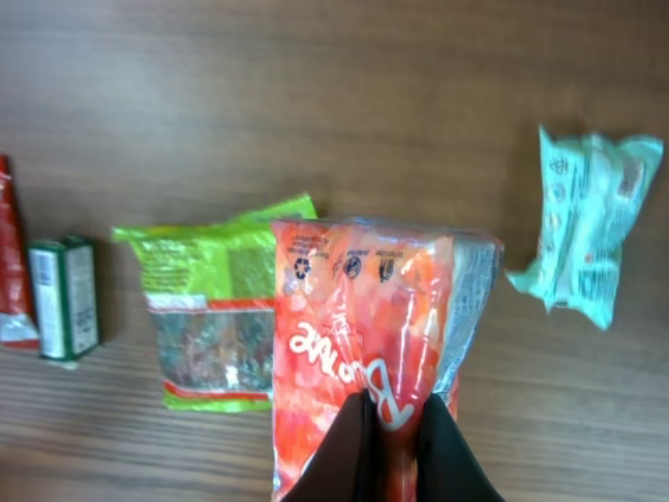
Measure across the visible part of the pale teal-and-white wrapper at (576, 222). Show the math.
True span ≈ 12.2 cm
Opposite edges: (549, 310), (603, 137)
Span in the image = sqrt((603 - 549)^2 + (310 - 137)^2) = 181 px
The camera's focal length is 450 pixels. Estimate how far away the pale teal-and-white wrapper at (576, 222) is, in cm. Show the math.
Distance from the camera = focal length * true span / span in the image = 450 * 12.2 / 181 = 30.3 cm
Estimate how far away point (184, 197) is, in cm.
34.0
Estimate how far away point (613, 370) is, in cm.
35.6
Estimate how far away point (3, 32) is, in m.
0.318
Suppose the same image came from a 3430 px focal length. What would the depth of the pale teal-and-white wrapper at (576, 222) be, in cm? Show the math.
Distance from the camera = focal length * true span / span in the image = 3430 * 12.2 / 181 = 231.2 cm
